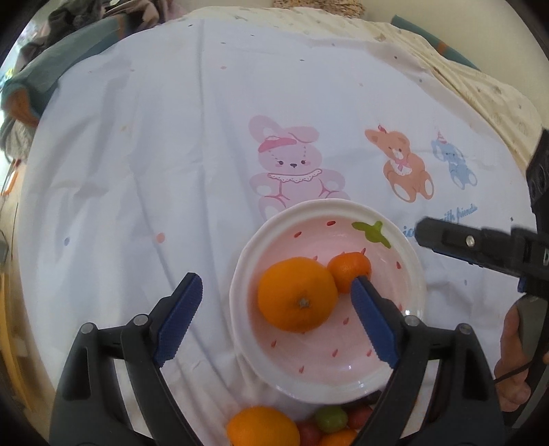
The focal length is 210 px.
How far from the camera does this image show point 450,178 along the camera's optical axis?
0.883 ft

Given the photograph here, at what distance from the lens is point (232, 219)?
202 millimetres

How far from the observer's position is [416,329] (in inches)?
2.42

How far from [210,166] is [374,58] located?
59.6cm

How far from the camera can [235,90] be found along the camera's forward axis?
0.895ft

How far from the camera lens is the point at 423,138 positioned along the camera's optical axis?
0.300 m

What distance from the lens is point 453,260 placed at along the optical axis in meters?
0.210

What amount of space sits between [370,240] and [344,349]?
0.118 m

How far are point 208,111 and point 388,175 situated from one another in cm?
25.7

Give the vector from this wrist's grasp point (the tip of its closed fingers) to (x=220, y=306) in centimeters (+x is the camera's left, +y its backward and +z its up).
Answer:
(4.7, -3.7, -4.0)

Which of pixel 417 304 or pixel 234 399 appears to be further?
pixel 417 304

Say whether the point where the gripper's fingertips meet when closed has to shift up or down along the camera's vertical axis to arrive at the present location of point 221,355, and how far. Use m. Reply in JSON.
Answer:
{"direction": "down", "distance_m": 0.079}

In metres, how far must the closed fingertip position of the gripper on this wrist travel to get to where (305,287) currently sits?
0.029

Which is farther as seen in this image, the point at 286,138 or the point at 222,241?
the point at 286,138

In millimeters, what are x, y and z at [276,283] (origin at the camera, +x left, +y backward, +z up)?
(0, -151, -47)

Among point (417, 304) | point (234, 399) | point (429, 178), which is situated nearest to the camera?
point (234, 399)

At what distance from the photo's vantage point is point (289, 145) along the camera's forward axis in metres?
0.252

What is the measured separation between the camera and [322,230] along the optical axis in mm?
212

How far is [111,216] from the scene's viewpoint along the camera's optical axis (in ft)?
0.574

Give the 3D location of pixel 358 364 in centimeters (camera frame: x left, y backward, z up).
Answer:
(-8.0, -15.9, -14.0)

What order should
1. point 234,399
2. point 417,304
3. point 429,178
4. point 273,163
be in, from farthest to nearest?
point 429,178
point 273,163
point 417,304
point 234,399

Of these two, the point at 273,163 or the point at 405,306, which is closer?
the point at 405,306

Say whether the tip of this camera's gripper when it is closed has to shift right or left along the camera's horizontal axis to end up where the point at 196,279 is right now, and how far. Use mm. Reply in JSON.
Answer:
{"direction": "left", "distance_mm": 43}

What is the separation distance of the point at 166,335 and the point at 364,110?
1.255 feet

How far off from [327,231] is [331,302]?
80 millimetres

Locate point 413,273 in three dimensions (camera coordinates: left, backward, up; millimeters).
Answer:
(-149, -188, -58)

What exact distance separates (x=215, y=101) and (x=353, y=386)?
0.372 meters
